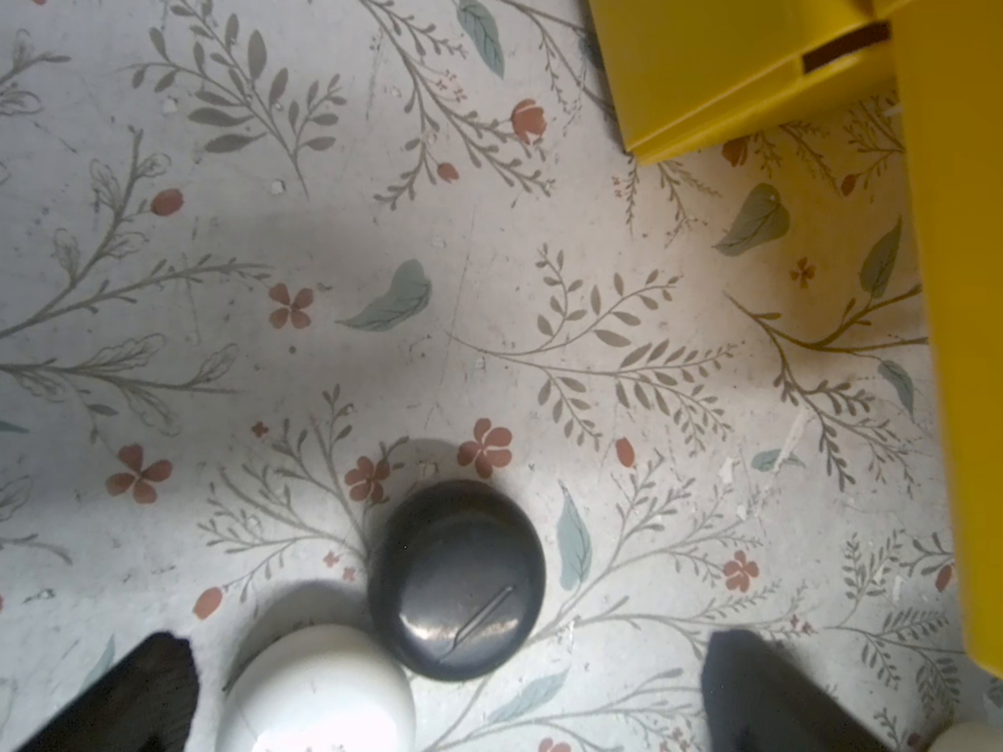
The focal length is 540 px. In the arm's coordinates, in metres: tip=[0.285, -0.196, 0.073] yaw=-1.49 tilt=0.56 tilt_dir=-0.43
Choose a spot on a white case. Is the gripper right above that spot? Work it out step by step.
White case: pixel (313, 732)
Going straight down, the gripper lands at: (392, 570)
Gap right in the picture: about -0.019 m
Gap up in the picture: about -0.034 m
Picture right, in the arm's axes = (cos(yaw), sin(yaw)) = (cos(-1.49), sin(-1.49)) = (0.081, -0.997)
Picture up, in the arm's axes = (-sin(yaw), cos(yaw)) = (0.997, 0.081)
Move = gap right * picture right + gap up * picture up = -0.019 * (0.081, -0.997) + (-0.034) * (0.997, 0.081) = (-0.035, 0.016) m
New position = tip + move = (0.285, -0.196) + (-0.035, 0.016) = (0.250, -0.180) m
Length of the move = sqrt((-0.035)^2 + 0.016^2) = 0.038 m
Lined up (within 0.02 m)? 0.038 >= 0.02, so no
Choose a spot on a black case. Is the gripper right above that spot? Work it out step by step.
Black case: pixel (458, 580)
Going straight down, the gripper lands at: (392, 570)
Gap right in the picture: about 0.017 m
Gap up in the picture: about -0.003 m
Picture right, in the arm's axes = (cos(yaw), sin(yaw)) = (cos(-1.49), sin(-1.49)) = (0.081, -0.997)
Picture up, in the arm's axes = (-sin(yaw), cos(yaw)) = (0.997, 0.081)
Move = gap right * picture right + gap up * picture up = 0.017 * (0.081, -0.997) + (-0.003) * (0.997, 0.081) = (-0.002, -0.017) m
New position = tip + move = (0.285, -0.196) + (-0.002, -0.017) = (0.283, -0.213) m
Length of the move = sqrt((-0.002)^2 + (-0.017)^2) = 0.017 m
Lined up (within 0.02 m)? 0.017 < 0.02, so yes
